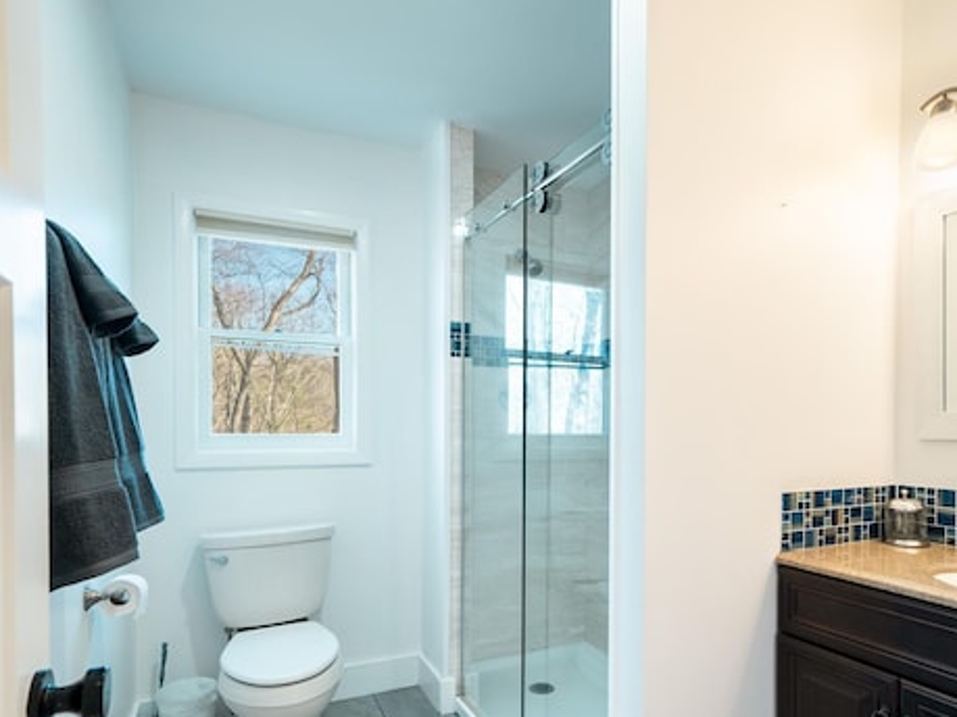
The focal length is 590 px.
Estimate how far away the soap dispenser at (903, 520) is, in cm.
165.8
